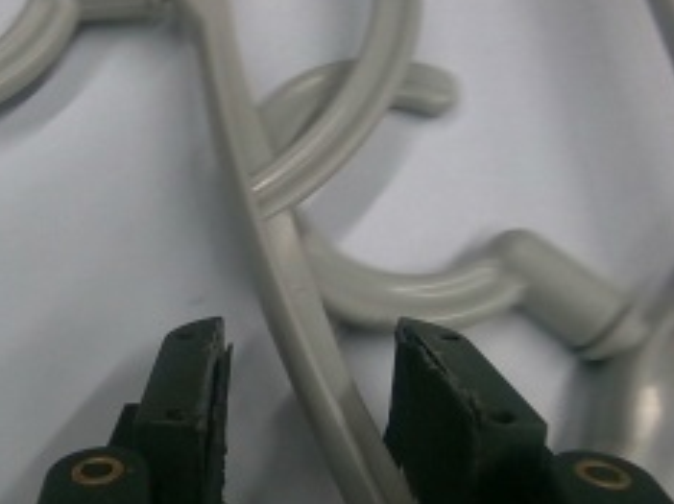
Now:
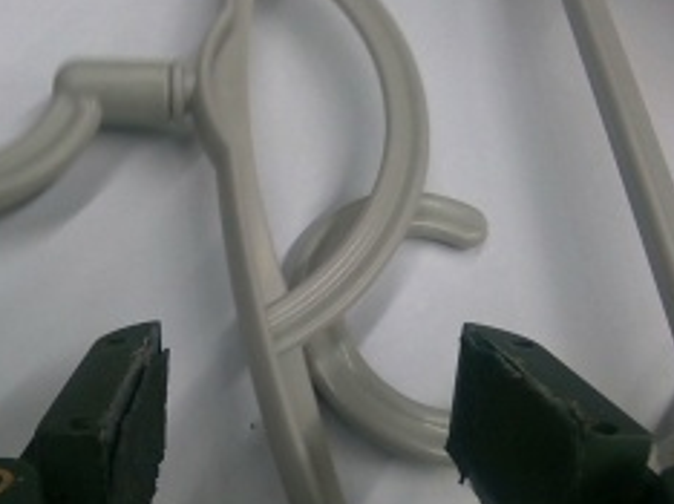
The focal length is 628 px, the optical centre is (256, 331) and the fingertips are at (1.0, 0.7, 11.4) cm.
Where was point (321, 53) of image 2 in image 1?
out of view
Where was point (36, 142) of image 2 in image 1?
[14, 43]
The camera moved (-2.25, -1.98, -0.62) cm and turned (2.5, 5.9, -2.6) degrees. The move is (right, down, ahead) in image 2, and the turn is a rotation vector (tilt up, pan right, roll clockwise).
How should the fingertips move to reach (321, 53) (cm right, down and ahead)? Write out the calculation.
Same point in image 1: out of view, so can't triangulate
Depth ≈ 17.1 cm
Right of the camera = (x - centre x) · depth / focal length = (321 - 256) · 17.1 / 628 = 1.8 cm
Down from the camera = (y - centre y) · depth / focal length = (53 - 331) · 17.1 / 628 = -7.6 cm
From the fingertips = (right, down, depth) - fingertips = (1.8, -7.6, 17.1) - (1.0, 0.7, 11.4) = (0.8, -8.3, 5.7) cm
Would closing now pinch that exact spot? no
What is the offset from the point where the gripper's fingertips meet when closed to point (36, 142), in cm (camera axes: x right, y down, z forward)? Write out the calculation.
Same point in image 1: (14, 43)
Lens distortion: small
Without the rotation = (14, 43) rotated by (-2.5, -5.9, 2.6) degrees = (-45, 51)
Shift in y = 51 - 142 = -91 px
Pixels from centre = 51 - 331 = -280 px
Depth = (focal length · move down - pixels from centre · move ahead) / shift = (628 · (-1.98) - (-280) · (-0.62)) / (-91) = (-1243.44 - 173.6) / (-91) = -1417.04 / (-91) = 15.6 cm
Right of the camera = (x - centre x) · depth / focal length = (36 - 256) · 15.6 / 628 = -5.5 cm
Down from the camera = (y - centre y) · depth / focal length = (142 - 331) · 15.6 / 628 = -4.7 cm
From the fingertips = (right, down, depth) - fingertips = (-5.5, -4.7, 15.6) - (1.0, 0.7, 11.4) = (-6.5, -5.4, 4.2) cm
Would closing now pinch that exact spot? no
